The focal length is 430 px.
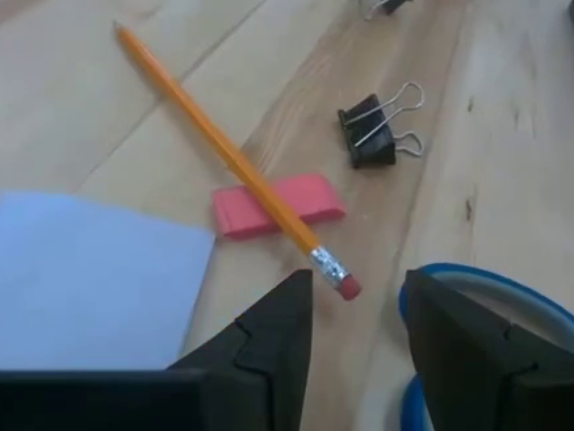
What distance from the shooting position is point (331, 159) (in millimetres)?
188

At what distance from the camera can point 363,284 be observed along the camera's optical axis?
0.15m

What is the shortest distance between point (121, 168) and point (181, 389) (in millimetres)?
149

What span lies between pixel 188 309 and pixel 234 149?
6.7 cm

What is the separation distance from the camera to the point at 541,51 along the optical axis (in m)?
0.28

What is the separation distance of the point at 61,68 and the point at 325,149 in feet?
0.42

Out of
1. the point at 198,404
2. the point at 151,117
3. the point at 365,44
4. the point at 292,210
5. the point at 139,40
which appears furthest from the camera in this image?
the point at 365,44

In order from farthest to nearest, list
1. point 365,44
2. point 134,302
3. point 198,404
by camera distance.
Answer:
point 365,44, point 134,302, point 198,404

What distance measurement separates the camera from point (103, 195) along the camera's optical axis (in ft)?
0.53

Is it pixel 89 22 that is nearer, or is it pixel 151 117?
pixel 151 117

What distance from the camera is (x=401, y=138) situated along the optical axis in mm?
203

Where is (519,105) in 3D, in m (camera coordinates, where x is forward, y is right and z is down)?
(0.233, 0.133, -0.063)

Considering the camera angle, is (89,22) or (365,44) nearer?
(89,22)

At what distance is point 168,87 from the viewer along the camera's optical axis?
19.6 cm

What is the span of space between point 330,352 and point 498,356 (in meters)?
0.08

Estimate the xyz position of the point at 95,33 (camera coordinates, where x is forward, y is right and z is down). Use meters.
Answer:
(0.221, -0.097, -0.092)

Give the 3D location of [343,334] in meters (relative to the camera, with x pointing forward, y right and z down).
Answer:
(0.140, 0.019, 0.039)

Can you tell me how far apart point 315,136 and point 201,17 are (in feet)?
0.35

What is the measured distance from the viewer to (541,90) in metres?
0.25

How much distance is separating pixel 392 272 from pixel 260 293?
50 mm

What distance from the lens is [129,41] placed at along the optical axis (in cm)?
21.5

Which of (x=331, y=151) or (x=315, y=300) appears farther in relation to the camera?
(x=331, y=151)

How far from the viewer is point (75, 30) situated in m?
0.22
